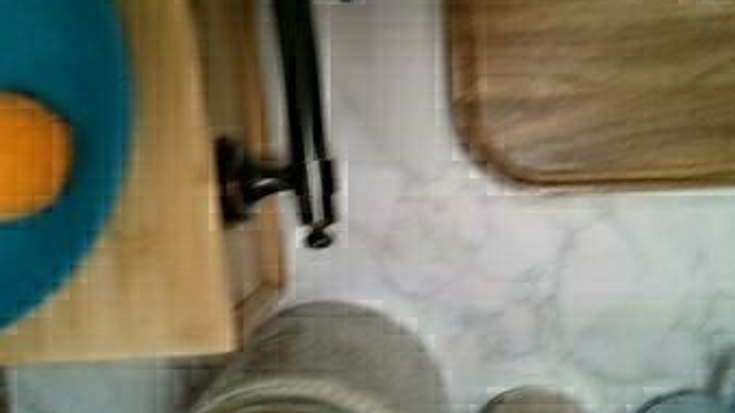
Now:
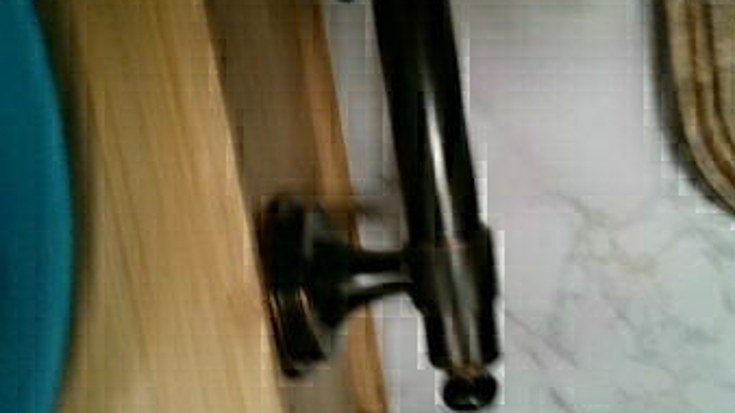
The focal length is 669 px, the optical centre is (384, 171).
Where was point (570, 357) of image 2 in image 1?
[398, 259]
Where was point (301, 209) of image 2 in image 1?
[236, 143]
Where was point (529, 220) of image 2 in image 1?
[377, 175]
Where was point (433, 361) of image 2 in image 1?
[304, 221]
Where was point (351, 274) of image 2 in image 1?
[263, 177]
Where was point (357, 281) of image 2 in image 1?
[266, 180]
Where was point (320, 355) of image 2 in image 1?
[242, 217]
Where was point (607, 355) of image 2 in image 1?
[419, 258]
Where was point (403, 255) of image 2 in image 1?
[290, 169]
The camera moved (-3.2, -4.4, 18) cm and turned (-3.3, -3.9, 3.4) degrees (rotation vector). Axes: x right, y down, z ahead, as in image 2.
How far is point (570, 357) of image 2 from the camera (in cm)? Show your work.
Same point in image 1: (398, 259)
Lens distortion: small
Without the rotation = (398, 259) rotated by (3.3, 3.9, -3.4) degrees = (448, 218)
Parallax in y = 218 - 357 = -139 px
Pixels from centre = 218 - 171 = 47 px
Depth = (focal length × move down - pixels from centre × move ahead) / parallax = (669 × (-4.4) - 47 × 18) / (-139) = (-2943.6 - 846) / (-139) = -3789.6 / (-139) = 27.3 cm
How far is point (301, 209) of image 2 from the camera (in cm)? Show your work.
Same point in image 1: (236, 143)
Lens distortion: small
Without the rotation = (236, 143) rotated by (3.3, 3.9, -3.4) degrees = (280, 112)
Parallax in y = 112 - 209 = -97 px
Pixels from centre = 112 - 171 = -59 px
Depth = (focal length × move down - pixels from centre × move ahead) / parallax = (669 × (-4.4) - (-59) × 18) / (-97) = (-2943.6 - (-1062)) / (-97) = -1881.6 / (-97) = 19.4 cm
